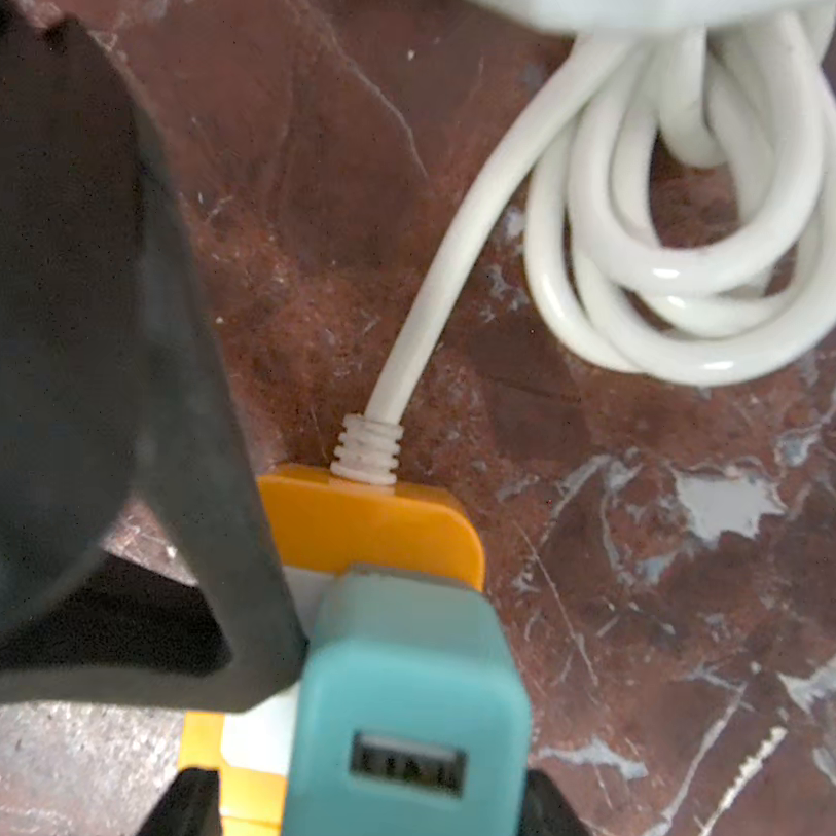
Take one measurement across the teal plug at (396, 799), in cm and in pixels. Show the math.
Real size ≈ 2.5 cm
Opposite edges: (288, 785), (519, 817)
Size in the image = √((519 - 288)² + (817 - 785)²) = 233 px
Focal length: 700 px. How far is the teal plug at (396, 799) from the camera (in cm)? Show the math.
Distance from the camera = focal length · real size / size in the image = 700 · 2.5 / 233 = 7.5 cm
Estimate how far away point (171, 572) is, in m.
0.16
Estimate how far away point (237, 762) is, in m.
0.12
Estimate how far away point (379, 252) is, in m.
0.15
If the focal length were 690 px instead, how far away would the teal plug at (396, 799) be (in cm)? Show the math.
Distance from the camera = focal length · real size / size in the image = 690 · 2.5 / 233 = 7.4 cm
